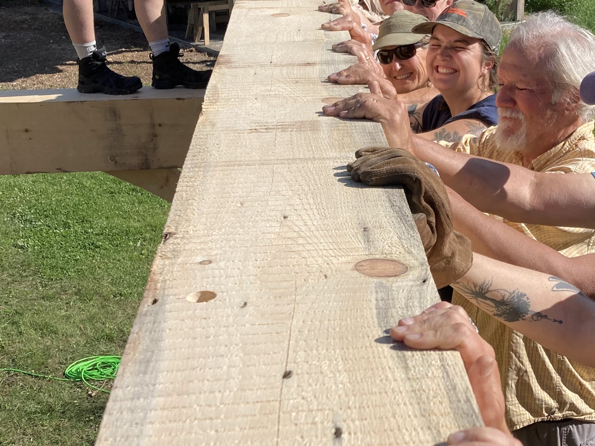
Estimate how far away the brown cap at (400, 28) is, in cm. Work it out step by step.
Endpoints: (373, 42), (428, 42)
Real size ≈ 16.6 cm
Size in the image = 428 - 373 = 55 px
Focal length ≈ 1040 px
Depth = focal length × real size / size in the image = 1040 × 16.6 / 55 = 313.9 cm
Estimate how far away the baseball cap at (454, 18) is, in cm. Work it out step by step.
Endpoints: (412, 27), (498, 49)
Real size ≈ 23.1 cm
Size in the image = √((498 - 412)² + (49 - 27)²) = 89 px
Depth = focal length × real size / size in the image = 1040 × 23.1 / 89 = 269.9 cm
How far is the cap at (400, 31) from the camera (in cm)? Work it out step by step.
Endpoints: (372, 45), (428, 40)
Real size ≈ 17.0 cm
Size in the image = √((428 - 372)² + (45 - 40)²) = 56 px
Depth = focal length × real size / size in the image = 1040 × 17.0 / 56 = 315.7 cm
